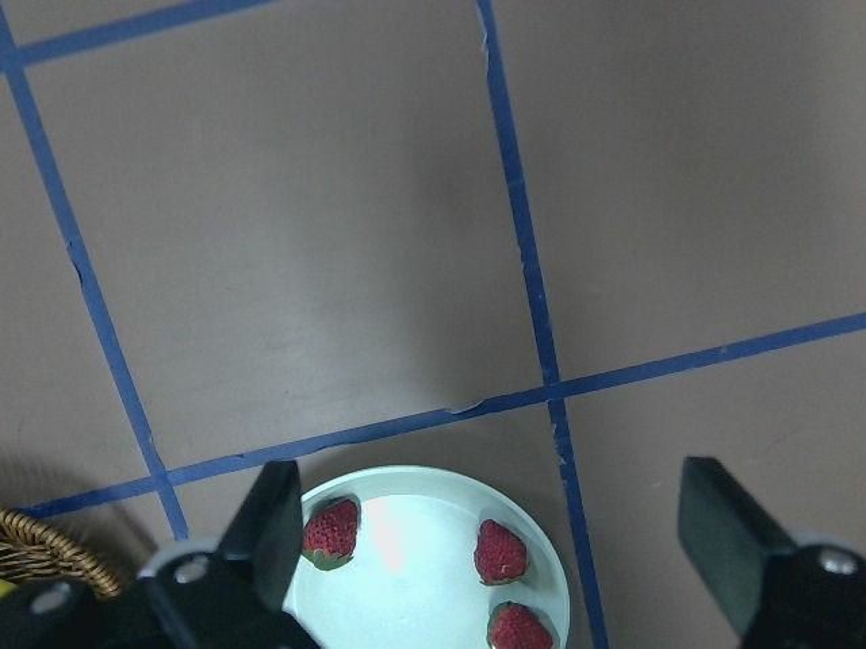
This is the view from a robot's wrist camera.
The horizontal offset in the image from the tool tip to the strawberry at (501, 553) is 1.7 centimeters to the right.
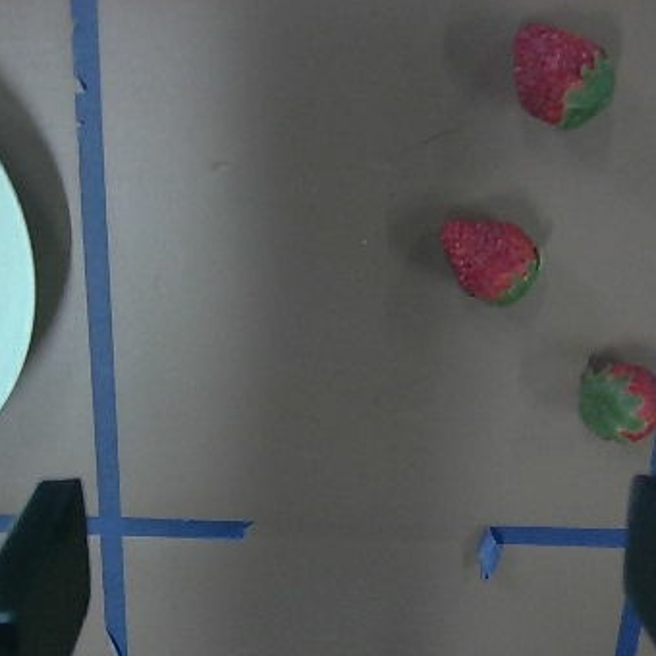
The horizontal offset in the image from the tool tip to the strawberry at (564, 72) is 7.6 centimeters to the right.
